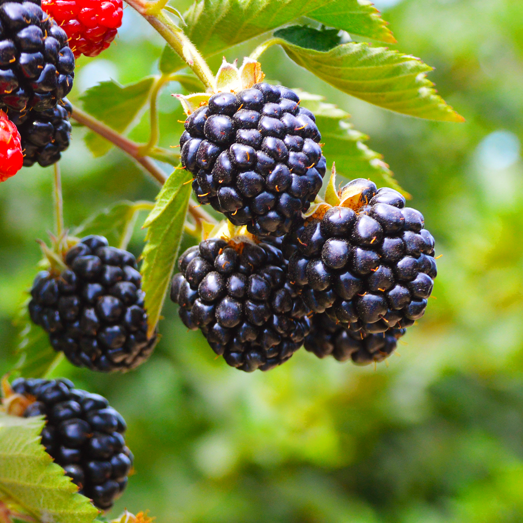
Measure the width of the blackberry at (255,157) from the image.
22 mm
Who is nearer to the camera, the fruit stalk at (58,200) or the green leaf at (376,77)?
the green leaf
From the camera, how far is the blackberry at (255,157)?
130 mm
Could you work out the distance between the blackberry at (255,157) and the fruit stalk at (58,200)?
66 mm
